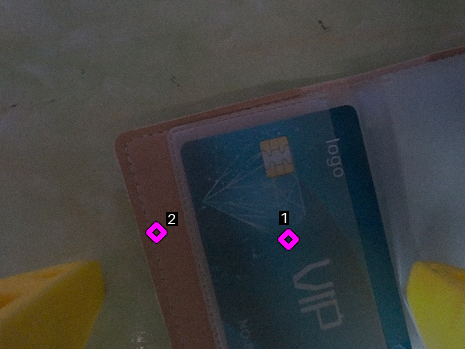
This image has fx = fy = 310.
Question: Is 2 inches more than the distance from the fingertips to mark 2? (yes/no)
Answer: yes

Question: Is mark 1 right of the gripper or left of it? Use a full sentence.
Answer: To line up with mark 1, the gripper must shift right.

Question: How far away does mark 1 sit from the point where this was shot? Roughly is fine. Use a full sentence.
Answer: Mark 1 is at a depth of 4 inches.

